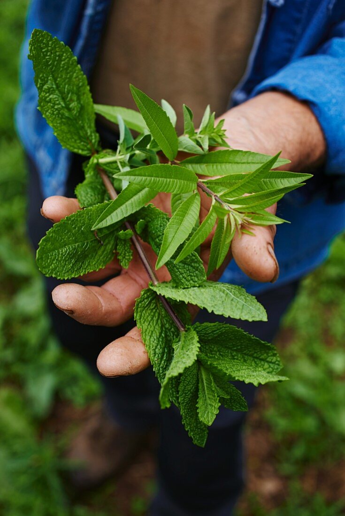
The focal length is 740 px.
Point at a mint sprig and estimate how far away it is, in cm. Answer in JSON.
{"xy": [168, 237], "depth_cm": 31.2}
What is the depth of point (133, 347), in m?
0.331
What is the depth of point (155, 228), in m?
0.339
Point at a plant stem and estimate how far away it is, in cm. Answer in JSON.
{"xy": [142, 253], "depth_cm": 34.7}
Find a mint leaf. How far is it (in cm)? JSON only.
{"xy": [63, 93], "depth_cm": 35.0}
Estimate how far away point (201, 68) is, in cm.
43.9
